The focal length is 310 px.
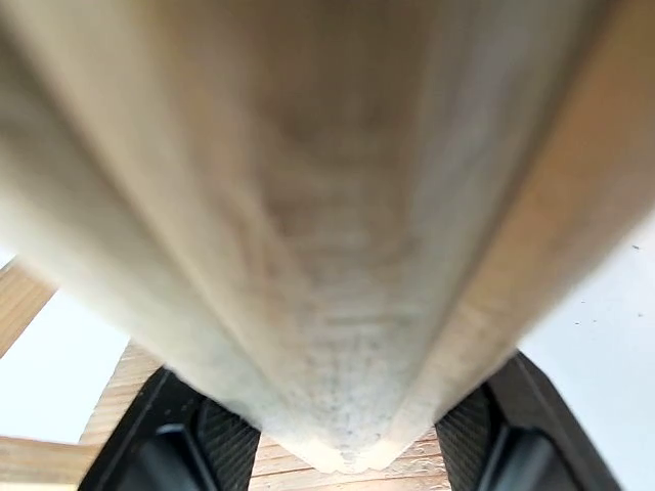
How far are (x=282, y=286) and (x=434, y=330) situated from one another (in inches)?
1.01

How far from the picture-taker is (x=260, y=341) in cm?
5.3

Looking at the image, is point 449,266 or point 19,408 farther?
point 19,408

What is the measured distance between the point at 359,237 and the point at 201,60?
0.026 meters

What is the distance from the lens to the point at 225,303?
0.049 metres

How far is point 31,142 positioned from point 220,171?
0.020 metres

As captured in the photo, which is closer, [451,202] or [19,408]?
[451,202]

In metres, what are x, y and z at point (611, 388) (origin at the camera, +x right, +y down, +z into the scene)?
(0.157, 0.071, 0.178)

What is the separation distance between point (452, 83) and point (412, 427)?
0.214 feet

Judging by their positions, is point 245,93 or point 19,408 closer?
point 245,93

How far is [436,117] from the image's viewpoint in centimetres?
3.4

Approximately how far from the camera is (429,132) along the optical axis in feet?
0.115

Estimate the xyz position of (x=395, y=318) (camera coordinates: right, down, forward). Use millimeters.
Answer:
(9, 8, 49)

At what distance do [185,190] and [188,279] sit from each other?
0.048 feet

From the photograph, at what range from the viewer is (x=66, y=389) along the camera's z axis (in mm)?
246

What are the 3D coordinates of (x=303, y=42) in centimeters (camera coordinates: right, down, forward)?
(-0.3, -2.2, 3.1)

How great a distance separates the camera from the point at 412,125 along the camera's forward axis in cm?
3.4

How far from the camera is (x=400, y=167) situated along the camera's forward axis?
0.121ft

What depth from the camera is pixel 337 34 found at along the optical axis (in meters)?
0.031

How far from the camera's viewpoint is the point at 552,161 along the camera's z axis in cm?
3.9
